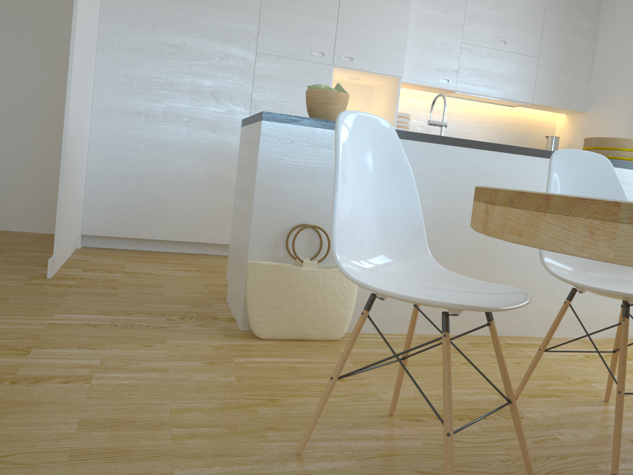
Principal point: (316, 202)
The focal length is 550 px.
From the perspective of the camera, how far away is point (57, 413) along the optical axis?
4.83 feet

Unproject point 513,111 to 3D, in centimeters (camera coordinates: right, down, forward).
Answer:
(194, -91, 540)

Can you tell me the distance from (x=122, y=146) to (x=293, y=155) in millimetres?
1972

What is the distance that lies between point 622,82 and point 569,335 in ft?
9.65

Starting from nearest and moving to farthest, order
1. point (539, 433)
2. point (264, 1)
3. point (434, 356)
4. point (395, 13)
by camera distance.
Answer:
point (539, 433) → point (434, 356) → point (264, 1) → point (395, 13)

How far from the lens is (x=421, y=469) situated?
1.39 meters

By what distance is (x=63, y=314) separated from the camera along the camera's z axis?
91.7 inches

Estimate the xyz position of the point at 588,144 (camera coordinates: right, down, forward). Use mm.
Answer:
(1579, -339, 3172)

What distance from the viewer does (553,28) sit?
4999 mm

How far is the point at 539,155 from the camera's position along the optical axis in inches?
107

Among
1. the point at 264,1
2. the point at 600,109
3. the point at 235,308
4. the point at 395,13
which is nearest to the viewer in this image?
the point at 235,308

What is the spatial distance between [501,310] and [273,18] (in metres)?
3.40

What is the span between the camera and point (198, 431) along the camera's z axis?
1.46 meters

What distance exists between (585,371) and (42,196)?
154 inches

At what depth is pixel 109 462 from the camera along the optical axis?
1.27 meters

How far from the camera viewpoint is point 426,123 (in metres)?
5.15

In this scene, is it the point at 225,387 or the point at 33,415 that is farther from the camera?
the point at 225,387

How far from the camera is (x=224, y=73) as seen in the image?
4.02 metres

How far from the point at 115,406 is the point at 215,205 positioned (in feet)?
8.54

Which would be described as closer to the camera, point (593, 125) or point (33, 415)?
point (33, 415)

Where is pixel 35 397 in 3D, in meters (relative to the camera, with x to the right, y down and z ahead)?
(-0.79, 0.55, 1.55)

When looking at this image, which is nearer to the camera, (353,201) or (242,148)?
(353,201)

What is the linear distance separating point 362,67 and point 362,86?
63 cm
